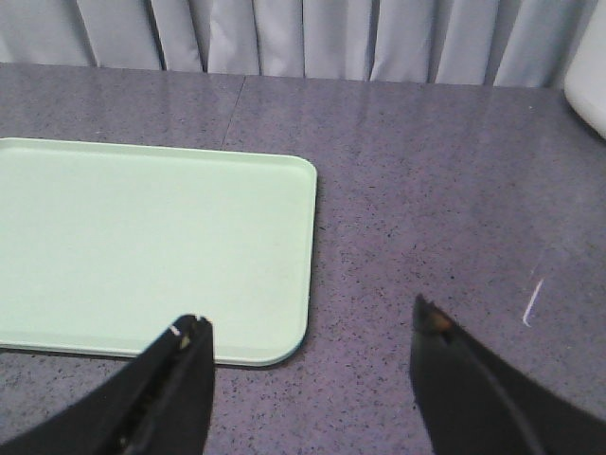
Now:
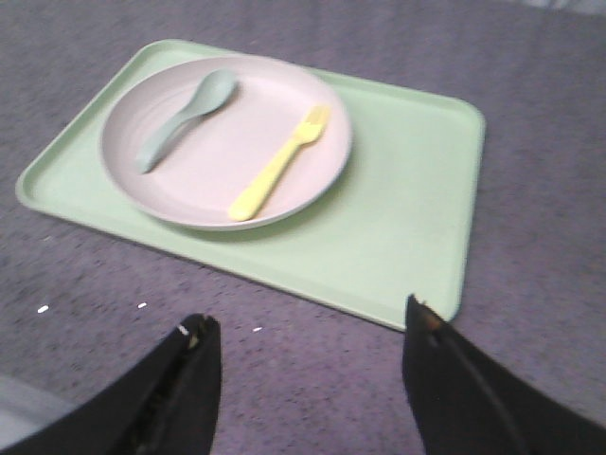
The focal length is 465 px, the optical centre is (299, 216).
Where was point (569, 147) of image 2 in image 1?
[391, 181]
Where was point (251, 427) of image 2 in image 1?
out of view
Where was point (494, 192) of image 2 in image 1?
[333, 227]
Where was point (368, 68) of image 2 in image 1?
[212, 141]
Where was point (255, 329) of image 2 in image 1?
hidden
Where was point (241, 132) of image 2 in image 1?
[84, 209]
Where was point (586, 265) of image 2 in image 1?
[418, 273]
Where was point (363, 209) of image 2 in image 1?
[212, 259]
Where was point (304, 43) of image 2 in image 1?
[149, 127]
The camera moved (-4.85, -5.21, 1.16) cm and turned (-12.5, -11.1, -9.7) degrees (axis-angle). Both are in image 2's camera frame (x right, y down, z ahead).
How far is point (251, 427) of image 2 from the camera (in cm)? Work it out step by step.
Match in image 1: out of view, so can't triangulate
Depth by eye ≈ 30.3 cm
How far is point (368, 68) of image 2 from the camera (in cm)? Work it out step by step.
Match in image 1: (212, 141)
Lens distortion: small
Without the rotation = (212, 141) rotated by (12.5, 11.1, 9.7) degrees = (324, 27)
Parallax in x = 324 − 368 = -44 px
Pixels from centre = 324 − 299 = 25 px
Depth = (focal length × move right − pixels from centre × move ahead) ÷ parallax = (465 × (-4.85) − 25 × 1.16) ÷ (-44) = (-2255.25 − 29) ÷ (-44) = -2284.25 ÷ (-44) = 51.9 cm
